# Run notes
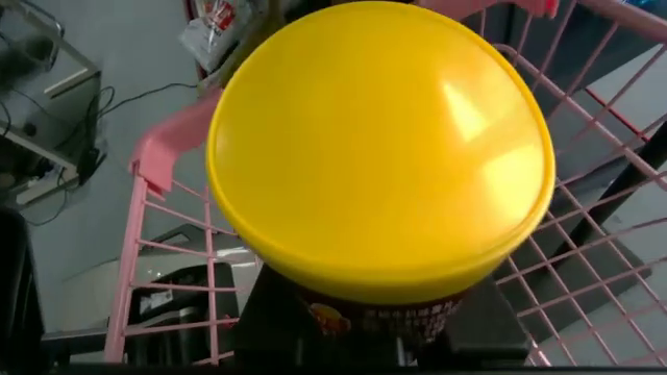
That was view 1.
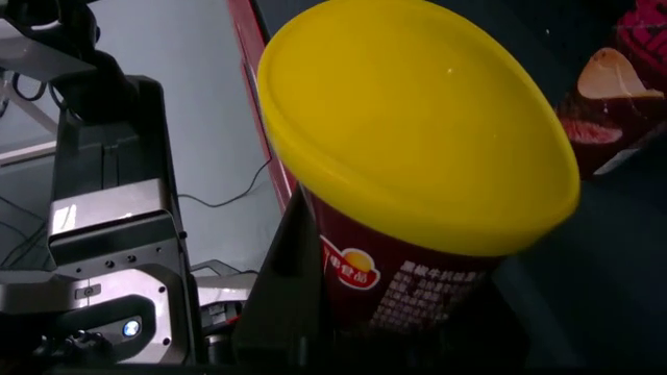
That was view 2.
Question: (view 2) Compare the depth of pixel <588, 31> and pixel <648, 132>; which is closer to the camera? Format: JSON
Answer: {"estimate": "pixel <648, 132>"}

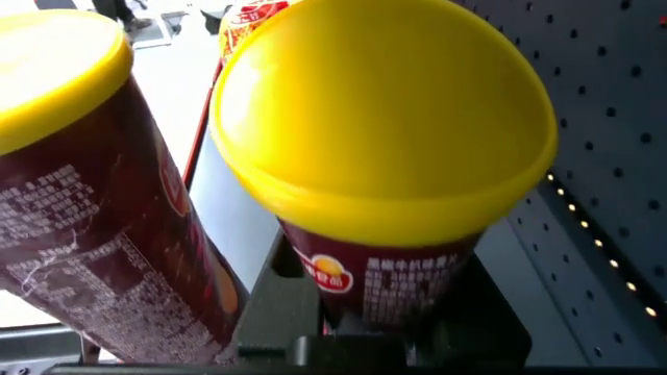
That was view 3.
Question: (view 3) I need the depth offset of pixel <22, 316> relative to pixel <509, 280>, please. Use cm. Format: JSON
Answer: {"estimate_cm": 16.0}

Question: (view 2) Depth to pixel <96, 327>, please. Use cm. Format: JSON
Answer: {"estimate_cm": 39.3}

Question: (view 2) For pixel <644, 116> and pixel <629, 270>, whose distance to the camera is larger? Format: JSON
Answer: {"estimate": "pixel <629, 270>"}

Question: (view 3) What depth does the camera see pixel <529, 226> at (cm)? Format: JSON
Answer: {"estimate_cm": 26.1}

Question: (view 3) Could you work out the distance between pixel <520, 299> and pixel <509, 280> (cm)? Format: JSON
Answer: {"estimate_cm": 1.5}

